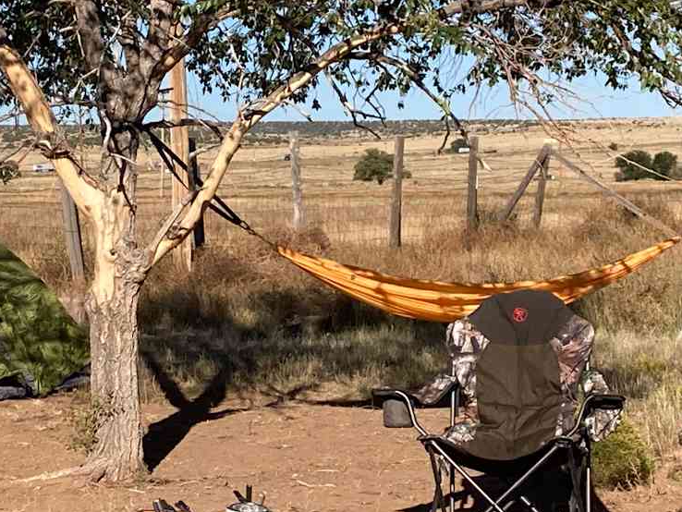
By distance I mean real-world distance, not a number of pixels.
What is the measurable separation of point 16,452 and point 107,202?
5.23 feet

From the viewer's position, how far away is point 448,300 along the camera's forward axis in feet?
24.0

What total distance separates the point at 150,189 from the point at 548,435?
2276cm

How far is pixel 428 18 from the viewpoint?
18.3 feet

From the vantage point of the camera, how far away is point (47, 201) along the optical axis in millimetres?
27747

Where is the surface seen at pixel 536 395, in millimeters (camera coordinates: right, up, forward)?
(820, -585, 5808)

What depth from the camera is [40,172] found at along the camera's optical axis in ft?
22.9

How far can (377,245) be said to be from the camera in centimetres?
1453

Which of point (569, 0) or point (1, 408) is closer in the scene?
point (569, 0)

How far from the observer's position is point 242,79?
669 cm

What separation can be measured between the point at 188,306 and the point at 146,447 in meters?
3.82

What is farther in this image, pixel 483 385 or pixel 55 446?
pixel 55 446

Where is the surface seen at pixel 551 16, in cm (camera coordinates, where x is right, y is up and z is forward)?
(95, 109, 634)

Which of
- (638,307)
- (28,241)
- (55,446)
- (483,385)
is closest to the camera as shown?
(483,385)

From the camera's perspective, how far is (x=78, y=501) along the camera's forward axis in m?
6.19

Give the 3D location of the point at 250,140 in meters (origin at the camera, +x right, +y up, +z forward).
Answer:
(-0.57, 0.73, 8.69)

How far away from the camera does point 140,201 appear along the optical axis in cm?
2377

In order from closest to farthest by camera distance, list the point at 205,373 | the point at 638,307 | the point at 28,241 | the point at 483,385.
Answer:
the point at 483,385, the point at 205,373, the point at 638,307, the point at 28,241

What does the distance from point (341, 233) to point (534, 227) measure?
2.43 metres

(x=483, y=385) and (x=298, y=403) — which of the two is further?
(x=298, y=403)

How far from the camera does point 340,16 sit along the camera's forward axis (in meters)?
6.08

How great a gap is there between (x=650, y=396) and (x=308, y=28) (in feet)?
10.1

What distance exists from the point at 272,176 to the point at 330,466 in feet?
122
